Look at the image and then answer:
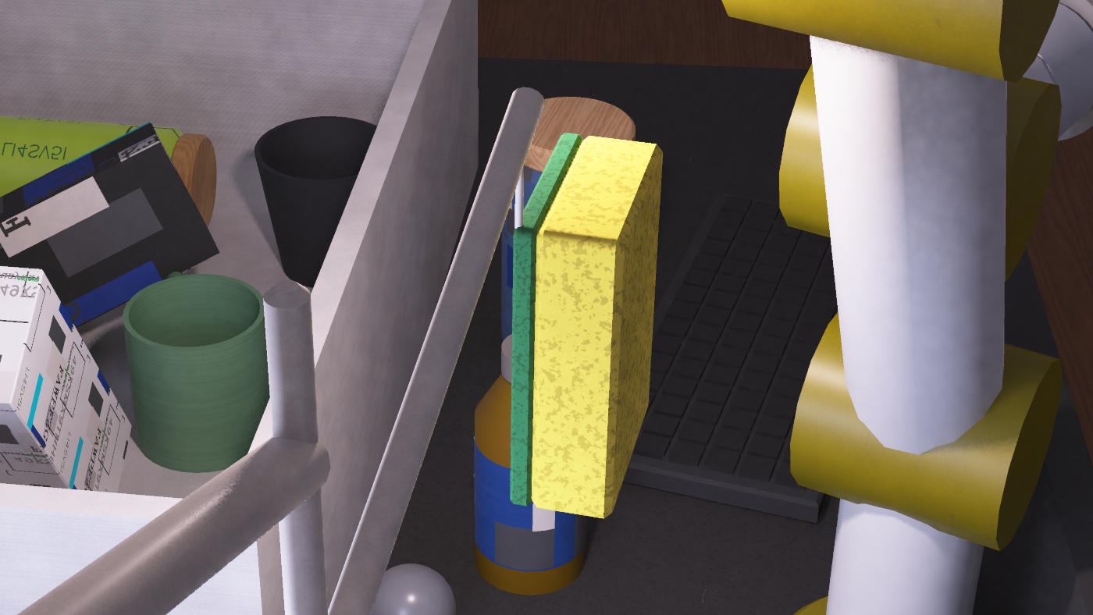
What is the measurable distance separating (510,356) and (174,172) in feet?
0.890

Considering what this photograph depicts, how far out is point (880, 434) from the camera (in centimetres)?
78.1

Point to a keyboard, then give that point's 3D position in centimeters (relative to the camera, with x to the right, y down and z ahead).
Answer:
(735, 360), at (10.6, 3.0, 112.0)

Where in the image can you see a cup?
(309, 200)

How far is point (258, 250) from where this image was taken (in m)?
1.239

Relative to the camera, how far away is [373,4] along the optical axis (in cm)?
127.0

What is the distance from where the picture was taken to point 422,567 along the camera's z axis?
92.9 cm

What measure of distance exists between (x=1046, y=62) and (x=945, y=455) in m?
0.174

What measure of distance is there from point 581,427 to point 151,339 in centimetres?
56.8

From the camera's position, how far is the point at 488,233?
1.563ft

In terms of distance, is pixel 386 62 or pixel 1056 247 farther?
pixel 1056 247

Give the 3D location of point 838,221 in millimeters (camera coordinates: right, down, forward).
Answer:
(101, -30, 690)

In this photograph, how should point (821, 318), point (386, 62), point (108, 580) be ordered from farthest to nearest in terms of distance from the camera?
point (386, 62)
point (821, 318)
point (108, 580)

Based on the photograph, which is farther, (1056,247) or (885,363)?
(1056,247)

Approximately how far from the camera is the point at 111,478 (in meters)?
0.991

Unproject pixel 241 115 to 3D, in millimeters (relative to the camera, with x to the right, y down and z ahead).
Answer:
(-203, -128, 1324)

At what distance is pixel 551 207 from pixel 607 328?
3.5 cm

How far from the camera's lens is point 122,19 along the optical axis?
1296mm

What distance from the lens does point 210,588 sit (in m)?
0.765
